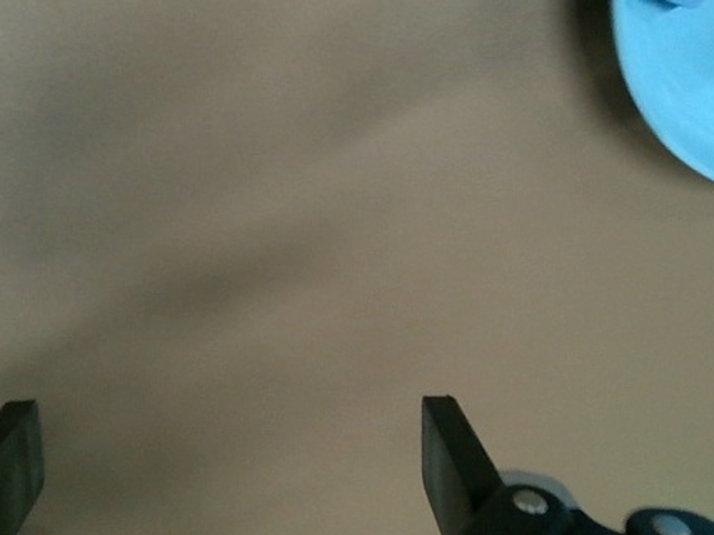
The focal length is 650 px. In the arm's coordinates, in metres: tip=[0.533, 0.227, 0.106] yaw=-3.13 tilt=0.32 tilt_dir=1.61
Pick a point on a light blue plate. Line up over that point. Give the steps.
Light blue plate: at (711, 27)
Where the gripper would land: (243, 205)
Error right in the image ≈ 0.174 m
Error up in the image ≈ 0.071 m
Image right, in the arm's axes = (cos(yaw), sin(yaw)) = (cos(-3.13), sin(-3.13)) = (-1.000, -0.012)
Image up, in the arm's axes = (-sin(yaw), cos(yaw)) = (0.012, -1.000)
Move = error right × image right + error up × image up = 0.174 × (-1.000, -0.012) + 0.071 × (0.012, -1.000) = (-0.173, -0.073) m
Goal = tip + move = (0.533, 0.227) + (-0.173, -0.073) = (0.360, 0.154) m
Length of the move = √((-0.173)² + (-0.073)²) = 0.188 m
Already lined up (within 0.02 m)? 0.188 ≥ 0.02, so no
